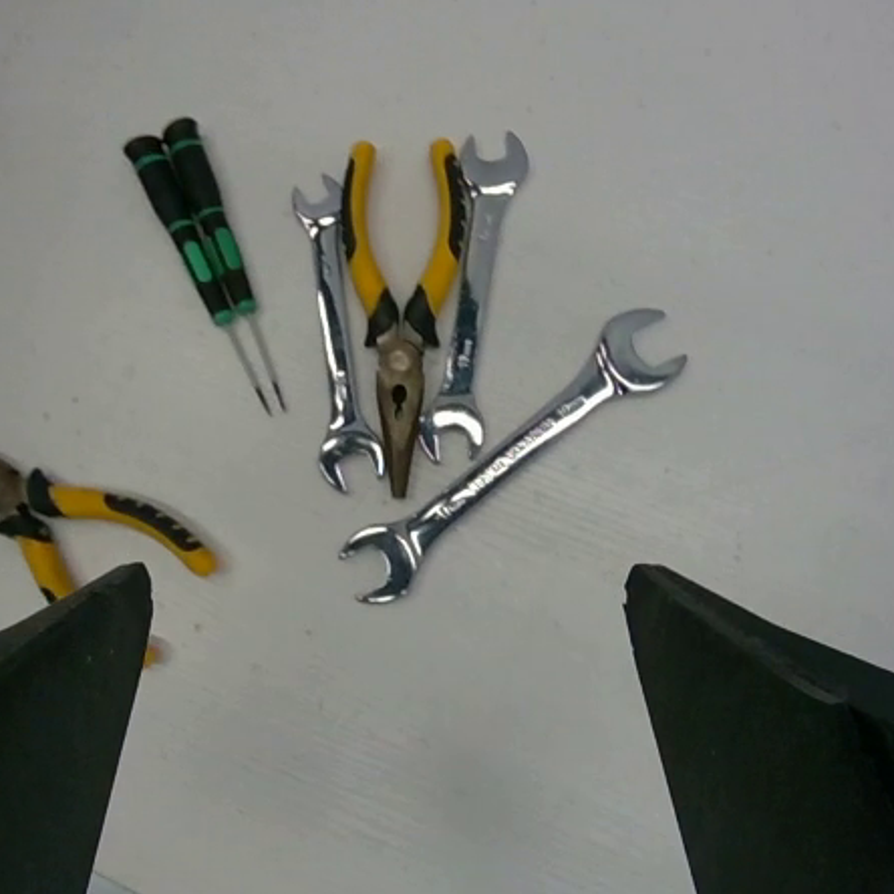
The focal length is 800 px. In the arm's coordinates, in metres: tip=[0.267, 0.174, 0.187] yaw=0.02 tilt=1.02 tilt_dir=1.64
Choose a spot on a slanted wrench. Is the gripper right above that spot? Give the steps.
Slanted wrench: pixel (351, 437)
Spot straight below the gripper: (430, 597)
Error right in the picture ≈ -0.034 m
Error up in the picture ≈ 0.071 m
Picture right, in the arm's axes = (cos(yaw), sin(yaw)) = (cos(0.02), sin(0.02)) = (1.000, 0.020)
Picture up, in the arm's axes = (-sin(yaw), cos(yaw)) = (-0.020, 1.000)
Move = error right * picture right + error up * picture up = -0.034 * (1.000, 0.020) + 0.071 * (-0.020, 1.000) = (-0.035, 0.070) m
Target = tip + move = (0.267, 0.174) + (-0.035, 0.070) = (0.232, 0.244) m
Length of the move = sqrt((-0.035)^2 + 0.070^2) = 0.078 m
Lined up (within 0.02 m)? 0.078 >= 0.02, so no
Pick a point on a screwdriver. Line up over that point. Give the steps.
Screwdriver: pixel (145, 152)
Spot straight below the gripper: (430, 597)
Error right in the picture ≈ -0.128 m
Error up in the picture ≈ 0.207 m
Picture right, in the arm's axes = (cos(yaw), sin(yaw)) = (cos(0.02), sin(0.02)) = (1.000, 0.020)
Picture up, in the arm's axes = (-sin(yaw), cos(yaw)) = (-0.020, 1.000)
Move = error right * picture right + error up * picture up = -0.128 * (1.000, 0.020) + 0.207 * (-0.020, 1.000) = (-0.132, 0.204) m
Target = tip + move = (0.267, 0.174) + (-0.132, 0.204) = (0.135, 0.378) m
Length of the move = sqrt((-0.132)^2 + 0.204^2) = 0.243 m
Lined up to begin with (within 0.02 m)? 0.243 >= 0.02, so no
